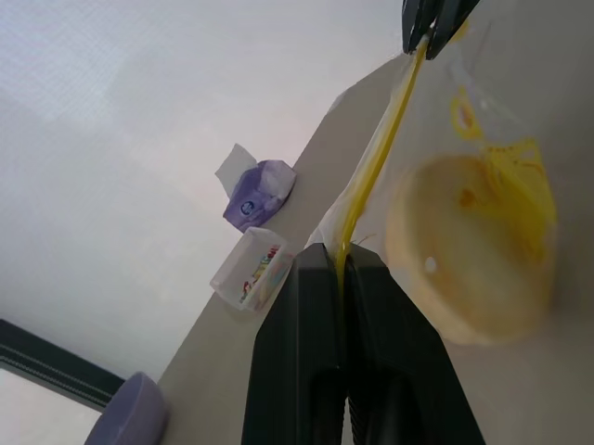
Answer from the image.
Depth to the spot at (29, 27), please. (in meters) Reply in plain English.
Along the camera's viewing axis, the spot at (29, 27) is 0.685 meters out.
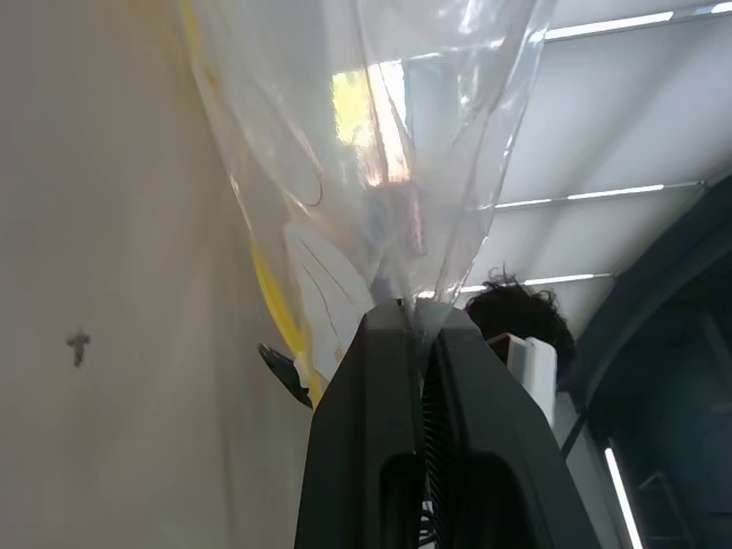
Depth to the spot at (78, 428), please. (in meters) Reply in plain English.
Along the camera's viewing axis, the spot at (78, 428) is 0.115 meters out.
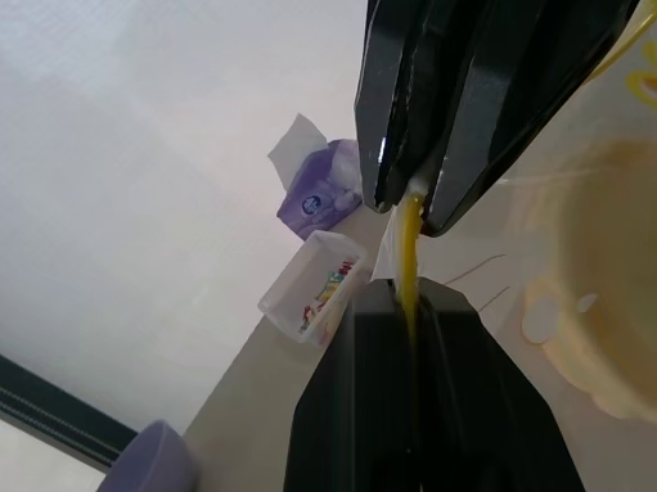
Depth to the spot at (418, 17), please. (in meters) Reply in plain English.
Along the camera's viewing axis, the spot at (418, 17) is 0.067 meters out.
